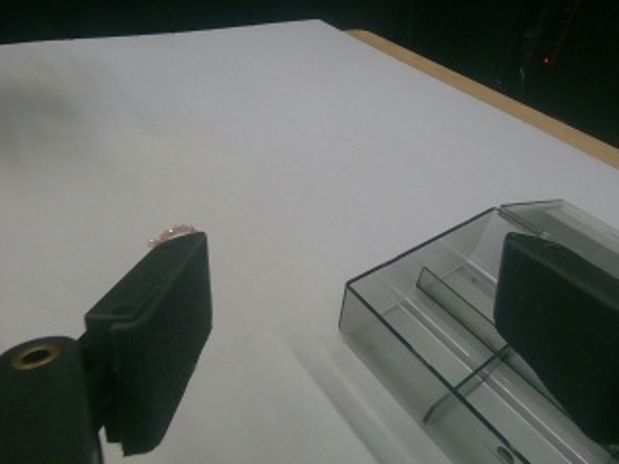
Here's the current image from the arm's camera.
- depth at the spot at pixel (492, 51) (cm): 180
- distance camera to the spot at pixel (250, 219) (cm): 29
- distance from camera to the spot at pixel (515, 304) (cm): 9
